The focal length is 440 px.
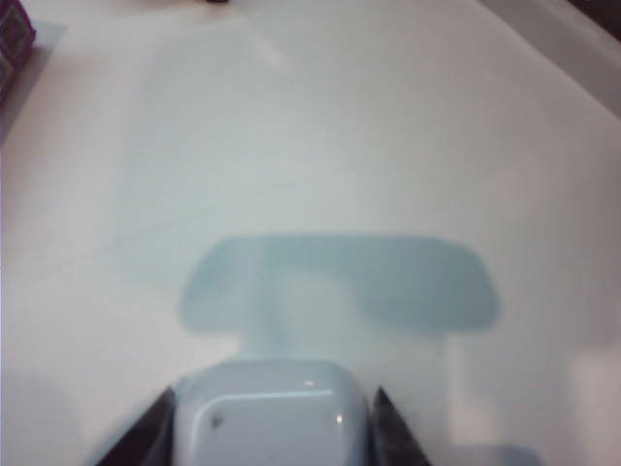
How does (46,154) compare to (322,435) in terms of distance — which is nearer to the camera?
(322,435)

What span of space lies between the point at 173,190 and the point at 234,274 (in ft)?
0.100

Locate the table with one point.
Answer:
(319,146)

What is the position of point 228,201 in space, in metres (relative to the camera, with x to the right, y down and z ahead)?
(-0.026, -0.009, 0.126)

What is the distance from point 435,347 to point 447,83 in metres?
0.085

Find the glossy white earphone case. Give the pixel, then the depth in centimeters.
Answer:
(273, 417), 8.8 centimeters

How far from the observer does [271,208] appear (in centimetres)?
12.6

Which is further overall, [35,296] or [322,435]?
[35,296]

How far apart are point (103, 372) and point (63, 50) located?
0.100 m

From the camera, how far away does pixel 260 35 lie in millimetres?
146

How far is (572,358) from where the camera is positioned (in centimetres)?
11.8

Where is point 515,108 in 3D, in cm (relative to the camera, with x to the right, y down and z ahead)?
(6.4, -4.1, 14.3)

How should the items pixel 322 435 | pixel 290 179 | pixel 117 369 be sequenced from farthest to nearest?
1. pixel 290 179
2. pixel 117 369
3. pixel 322 435

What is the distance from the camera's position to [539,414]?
113 mm

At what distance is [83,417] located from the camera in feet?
0.345

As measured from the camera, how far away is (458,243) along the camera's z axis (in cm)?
12.7

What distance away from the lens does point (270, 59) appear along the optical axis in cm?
14.3

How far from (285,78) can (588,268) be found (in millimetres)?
107

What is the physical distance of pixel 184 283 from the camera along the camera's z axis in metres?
0.117
